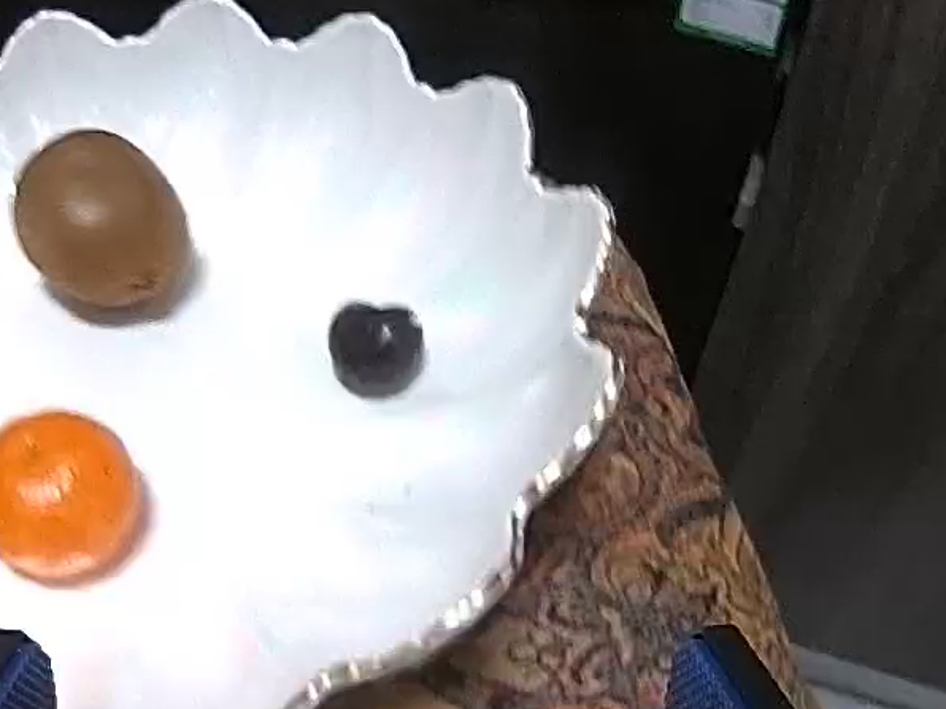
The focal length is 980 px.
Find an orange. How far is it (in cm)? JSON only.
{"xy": [57, 489], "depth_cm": 23.9}
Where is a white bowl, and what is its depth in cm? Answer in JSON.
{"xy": [323, 540], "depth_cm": 26.6}
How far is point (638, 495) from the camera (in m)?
0.281
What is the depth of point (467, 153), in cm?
30.9
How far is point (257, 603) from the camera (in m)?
0.254
